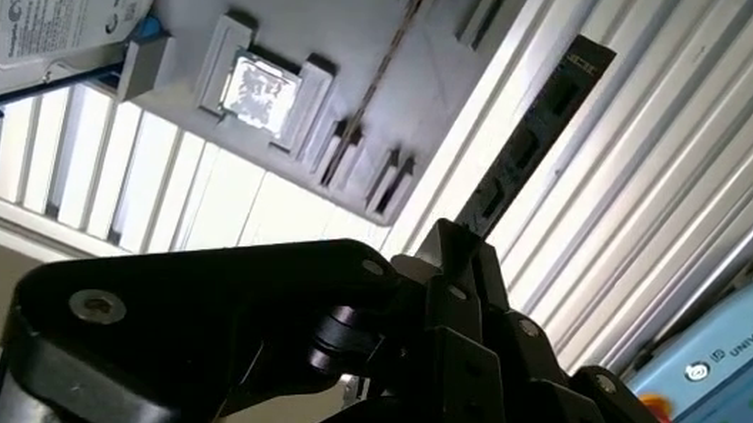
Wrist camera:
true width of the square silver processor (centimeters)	3.6
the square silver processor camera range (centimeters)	31.0
